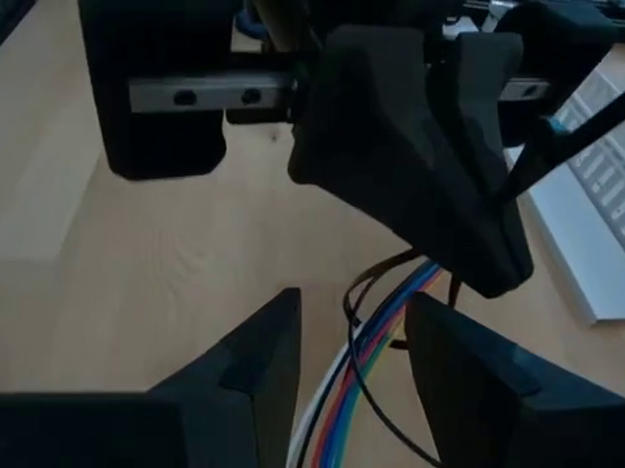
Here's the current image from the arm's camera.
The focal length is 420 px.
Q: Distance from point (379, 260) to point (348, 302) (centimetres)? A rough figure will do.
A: About 4 centimeters apart.
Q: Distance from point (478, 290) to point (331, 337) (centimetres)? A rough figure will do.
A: About 13 centimeters apart.
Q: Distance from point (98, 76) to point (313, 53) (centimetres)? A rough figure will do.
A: About 6 centimeters apart.
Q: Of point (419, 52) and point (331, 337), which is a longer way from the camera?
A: That's point (331, 337).
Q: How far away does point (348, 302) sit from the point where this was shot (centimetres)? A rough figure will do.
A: Maybe 25 centimeters.
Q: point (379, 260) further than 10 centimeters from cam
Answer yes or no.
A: Yes
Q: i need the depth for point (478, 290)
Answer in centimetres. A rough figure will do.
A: About 12 centimeters.
